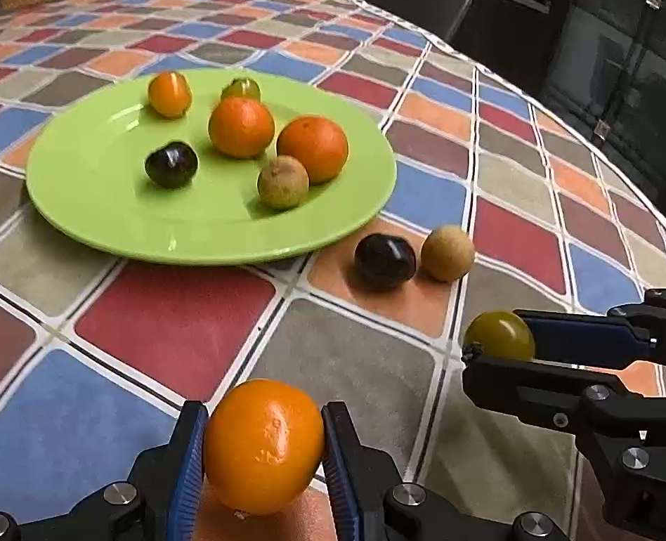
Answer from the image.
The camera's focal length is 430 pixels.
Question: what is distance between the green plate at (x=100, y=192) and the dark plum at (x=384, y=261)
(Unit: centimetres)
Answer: 15.0

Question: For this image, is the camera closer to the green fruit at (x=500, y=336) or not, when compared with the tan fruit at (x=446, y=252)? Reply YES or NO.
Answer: YES.

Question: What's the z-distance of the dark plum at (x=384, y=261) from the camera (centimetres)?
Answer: 19.4

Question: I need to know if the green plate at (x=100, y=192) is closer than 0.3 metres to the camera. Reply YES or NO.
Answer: YES.

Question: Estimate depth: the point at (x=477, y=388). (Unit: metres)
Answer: 0.136

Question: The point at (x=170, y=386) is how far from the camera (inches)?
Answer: 5.8

